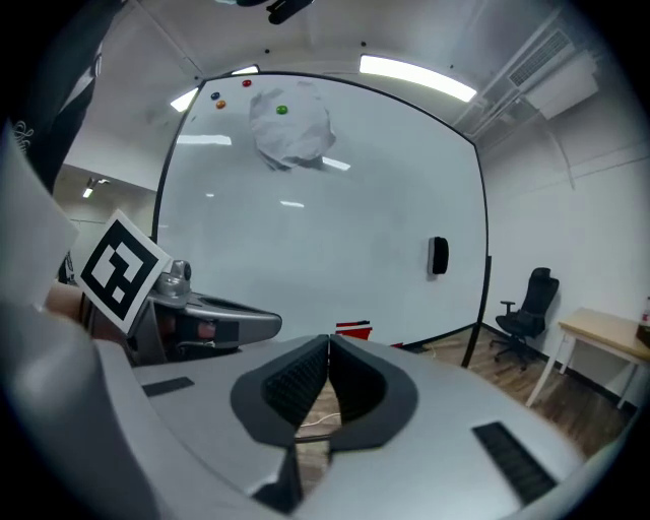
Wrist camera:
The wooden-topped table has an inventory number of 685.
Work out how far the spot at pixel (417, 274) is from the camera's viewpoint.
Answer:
That's 42 centimeters.
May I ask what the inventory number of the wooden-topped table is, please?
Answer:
The table's inventory number is 685.
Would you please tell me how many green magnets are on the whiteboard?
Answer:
One green magnet.
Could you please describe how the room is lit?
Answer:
Brightly, by white ceiling lights.
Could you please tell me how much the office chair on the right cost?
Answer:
I'm sorry, but the chair's price can't be told from the photo.
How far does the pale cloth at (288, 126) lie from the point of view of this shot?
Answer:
Depth: 31 centimeters.
